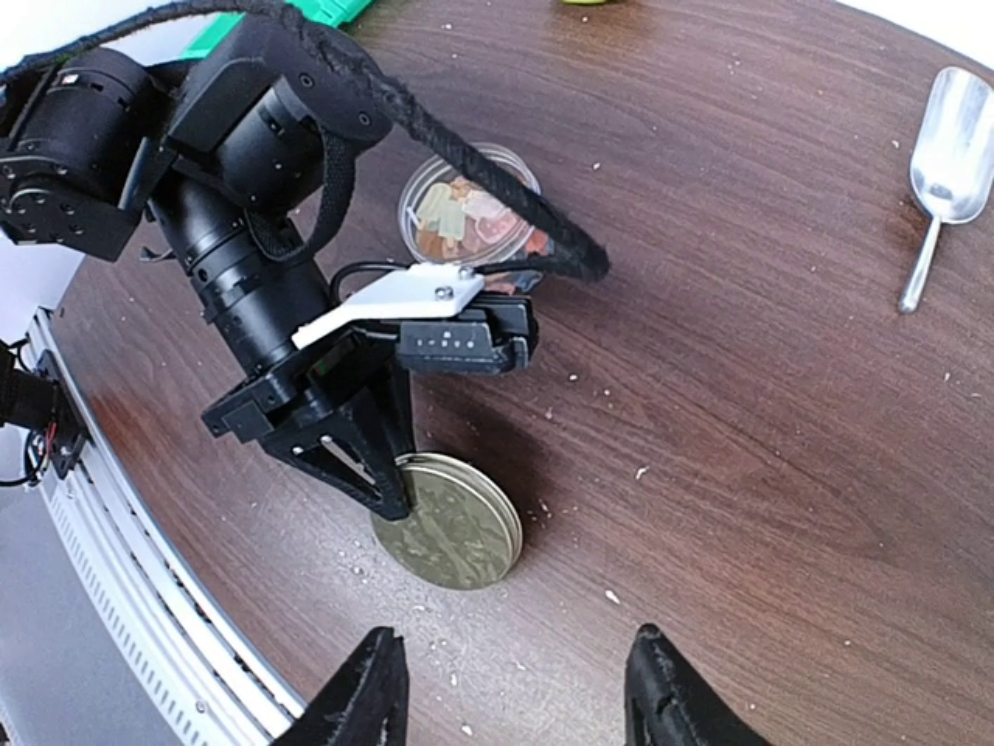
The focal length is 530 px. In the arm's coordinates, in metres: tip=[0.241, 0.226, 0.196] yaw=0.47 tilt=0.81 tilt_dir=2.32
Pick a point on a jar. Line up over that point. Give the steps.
Jar: pixel (454, 224)
Going straight down, the gripper lands at: (611, 590)
Error right in the image ≈ -0.070 m
Error up in the image ≈ 0.204 m
Image right, in the arm's axes = (cos(yaw), sin(yaw)) = (cos(0.47), sin(0.47)) = (0.892, 0.453)
Image up, in the arm's axes = (-sin(yaw), cos(yaw)) = (-0.453, 0.892)
Move = error right * image right + error up * image up = -0.070 * (0.892, 0.453) + 0.204 * (-0.453, 0.892) = (-0.155, 0.150) m
Target = tip + move = (0.241, 0.226) + (-0.155, 0.150) = (0.086, 0.376) m
Distance to move = sqrt((-0.155)^2 + 0.150^2) = 0.216 m
Lined up before the move (within 0.02 m)? 0.216 >= 0.02, so no
